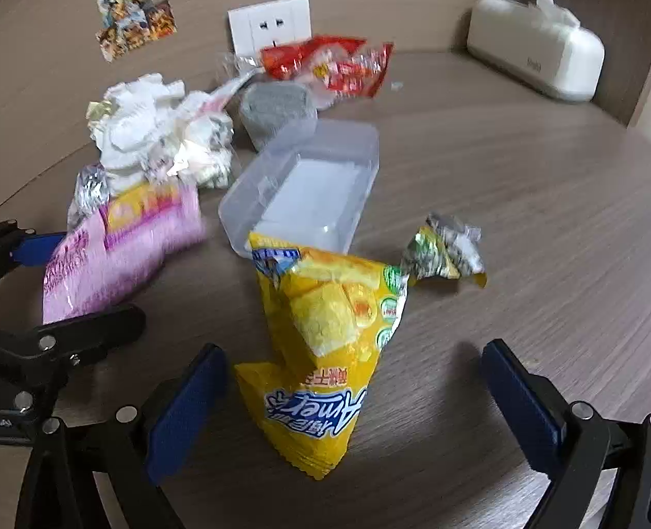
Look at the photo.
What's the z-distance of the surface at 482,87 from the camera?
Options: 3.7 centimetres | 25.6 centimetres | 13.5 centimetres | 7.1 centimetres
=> 25.6 centimetres
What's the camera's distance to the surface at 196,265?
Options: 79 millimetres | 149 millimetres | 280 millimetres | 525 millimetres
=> 149 millimetres
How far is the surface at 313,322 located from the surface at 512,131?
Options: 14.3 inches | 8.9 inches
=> 8.9 inches
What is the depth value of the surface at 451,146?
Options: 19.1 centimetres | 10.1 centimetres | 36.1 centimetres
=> 19.1 centimetres
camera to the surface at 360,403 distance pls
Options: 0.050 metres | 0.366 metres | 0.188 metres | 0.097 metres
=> 0.097 metres
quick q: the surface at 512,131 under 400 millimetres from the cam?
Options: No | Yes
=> Yes
